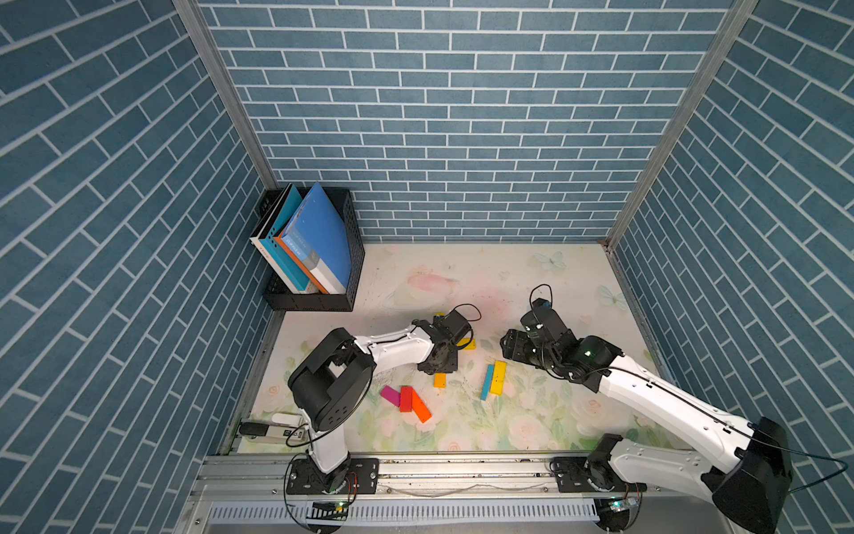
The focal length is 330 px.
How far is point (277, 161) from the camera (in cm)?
100.8
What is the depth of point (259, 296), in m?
0.999
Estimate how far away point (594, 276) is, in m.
1.153
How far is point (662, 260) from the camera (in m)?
0.995
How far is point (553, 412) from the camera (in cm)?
85.2
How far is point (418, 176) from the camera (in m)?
1.057
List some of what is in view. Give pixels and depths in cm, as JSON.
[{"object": "magenta block", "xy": [387, 393], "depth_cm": 87.2}, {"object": "teal long block", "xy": [489, 376], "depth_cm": 87.7}, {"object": "red block", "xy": [406, 401], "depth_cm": 84.3}, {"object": "orange block", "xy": [420, 408], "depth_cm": 85.1}, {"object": "black mesh file basket", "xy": [278, 293], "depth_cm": 105.3}, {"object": "teal book", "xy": [264, 237], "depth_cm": 81.5}]
